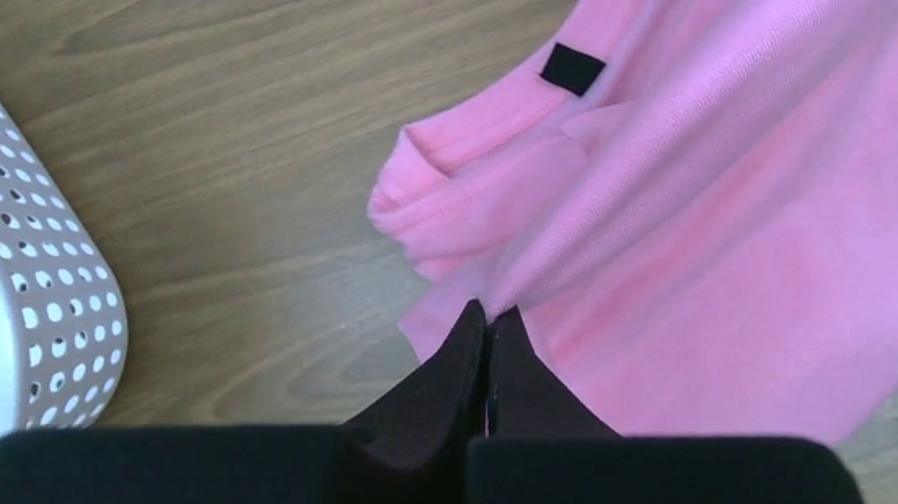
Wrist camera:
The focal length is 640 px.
### Where along the depth axis is the white basket at 61,318, counting from the camera? (Unit: centimetres)
20.5 cm

### Could a parallel gripper set to 3 cm close around the small black tag at 571,69? Return a boolean.
true

### At what distance from the camera does the small black tag at 571,69 appear? (Unit: centimetres)
24.9 cm

